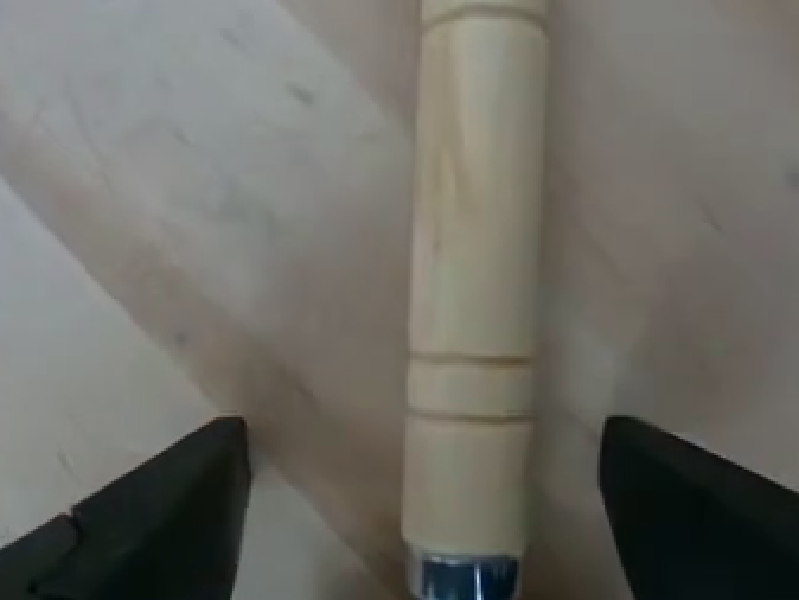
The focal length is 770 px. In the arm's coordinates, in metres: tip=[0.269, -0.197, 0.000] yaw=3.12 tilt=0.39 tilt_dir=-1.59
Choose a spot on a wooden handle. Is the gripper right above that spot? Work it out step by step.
Wooden handle: at (480, 131)
Going straight down, the gripper lands at: (428, 449)
Offset right in the picture ≈ 0.005 m
Offset up in the picture ≈ 0.039 m
Picture right, in the arm's axes = (cos(yaw), sin(yaw)) = (cos(3.12), sin(3.12)) = (-1.000, 0.022)
Picture up, in the arm's axes = (-sin(yaw), cos(yaw)) = (-0.022, -1.000)
Move = offset right × picture right + offset up × picture up = 0.005 × (-1.000, 0.022) + 0.039 × (-0.022, -1.000) = (-0.006, -0.039) m
Goal = tip + move = (0.269, -0.197) + (-0.006, -0.039) = (0.263, -0.236) m
Distance to move = √((-0.006)² + (-0.039)²) = 0.039 m
Lined up (within 0.02 m)? 0.039 ≥ 0.02, so no
